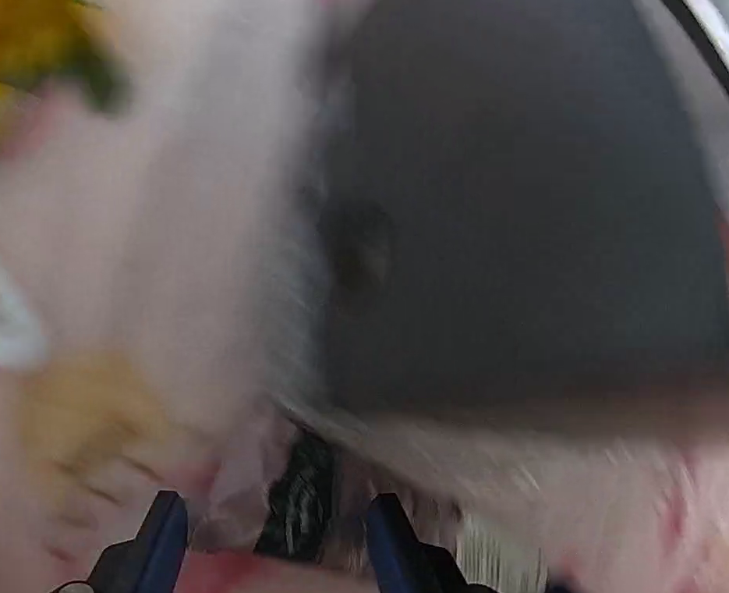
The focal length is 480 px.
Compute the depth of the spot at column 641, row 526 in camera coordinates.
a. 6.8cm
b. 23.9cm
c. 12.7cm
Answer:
b
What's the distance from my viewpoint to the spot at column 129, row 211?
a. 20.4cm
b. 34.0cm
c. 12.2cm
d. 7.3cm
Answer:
c
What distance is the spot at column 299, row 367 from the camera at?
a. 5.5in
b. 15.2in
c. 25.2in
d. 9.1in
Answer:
a
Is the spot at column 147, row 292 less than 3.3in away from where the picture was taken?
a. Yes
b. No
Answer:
b
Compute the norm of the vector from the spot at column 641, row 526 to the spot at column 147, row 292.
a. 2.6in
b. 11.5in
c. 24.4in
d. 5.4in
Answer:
b
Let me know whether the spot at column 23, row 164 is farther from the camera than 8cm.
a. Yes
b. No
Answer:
a
